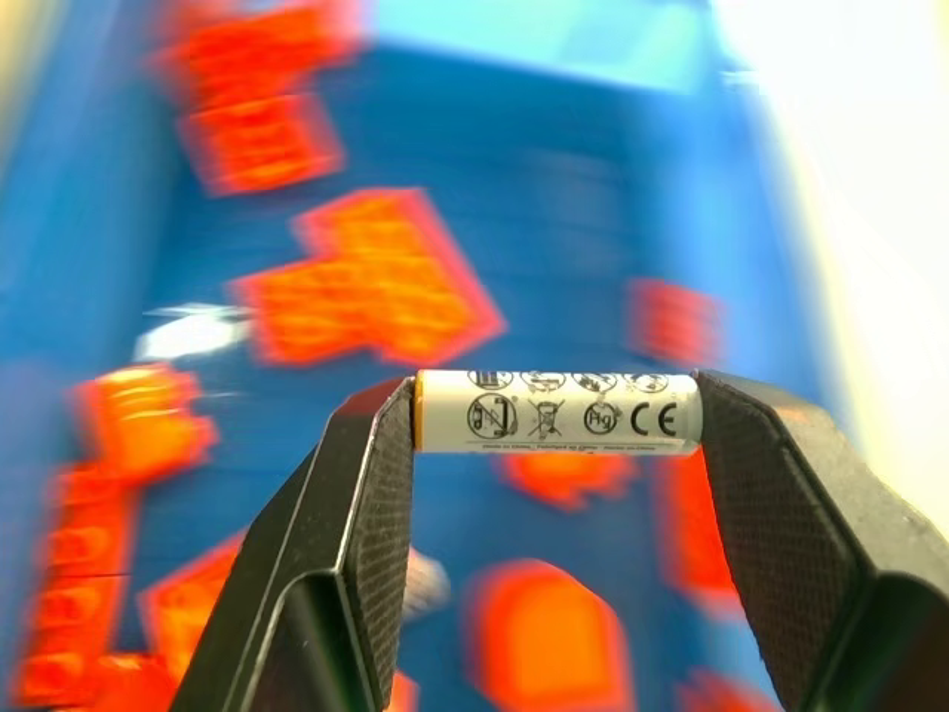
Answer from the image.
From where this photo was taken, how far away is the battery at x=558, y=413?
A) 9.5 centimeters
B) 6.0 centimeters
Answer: A
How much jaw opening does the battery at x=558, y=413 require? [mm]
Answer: 13 millimeters
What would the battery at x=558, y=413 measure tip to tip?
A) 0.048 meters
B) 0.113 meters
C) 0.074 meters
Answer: A
